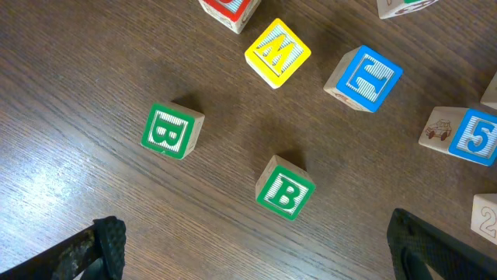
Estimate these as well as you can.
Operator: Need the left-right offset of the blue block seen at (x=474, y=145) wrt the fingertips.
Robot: 6 in to the right
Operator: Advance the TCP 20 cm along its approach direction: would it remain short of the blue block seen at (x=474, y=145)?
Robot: no
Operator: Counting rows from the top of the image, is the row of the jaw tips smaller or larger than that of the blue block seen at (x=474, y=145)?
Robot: larger
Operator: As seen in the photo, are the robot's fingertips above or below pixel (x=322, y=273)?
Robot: above
